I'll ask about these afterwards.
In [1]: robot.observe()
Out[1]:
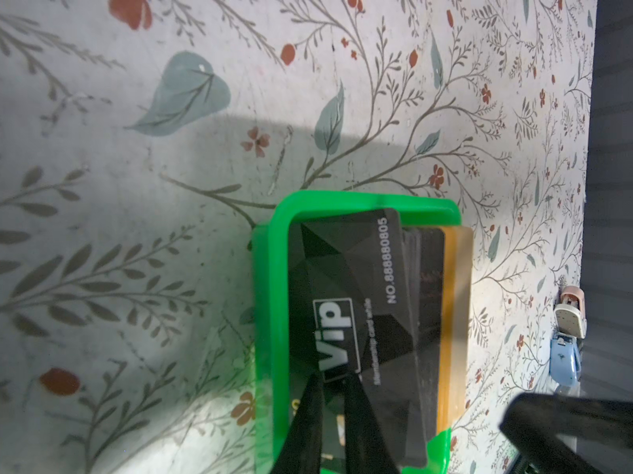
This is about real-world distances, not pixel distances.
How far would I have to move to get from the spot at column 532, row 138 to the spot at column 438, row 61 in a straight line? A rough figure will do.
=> I get 0.17 m.
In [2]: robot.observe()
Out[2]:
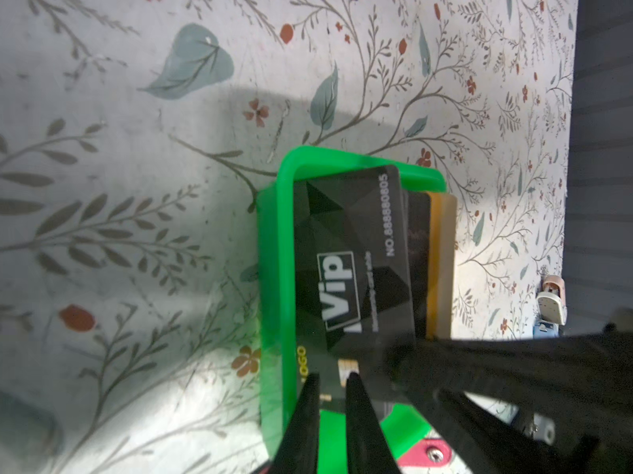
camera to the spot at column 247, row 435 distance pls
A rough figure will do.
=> The camera is 0.12 m from the spot at column 247, row 435.
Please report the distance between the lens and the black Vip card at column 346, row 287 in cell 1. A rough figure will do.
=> Roughly 0.09 m from the viewpoint.
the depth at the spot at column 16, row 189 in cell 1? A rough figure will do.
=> It's roughly 0.07 m from the lens.
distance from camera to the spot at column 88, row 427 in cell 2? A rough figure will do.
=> Roughly 0.09 m from the viewpoint.
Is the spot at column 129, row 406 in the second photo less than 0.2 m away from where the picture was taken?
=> yes
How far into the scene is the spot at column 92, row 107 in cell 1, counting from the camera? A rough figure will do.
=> Around 0.08 m.
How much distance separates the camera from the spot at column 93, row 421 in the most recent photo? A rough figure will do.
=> It's about 0.09 m away.
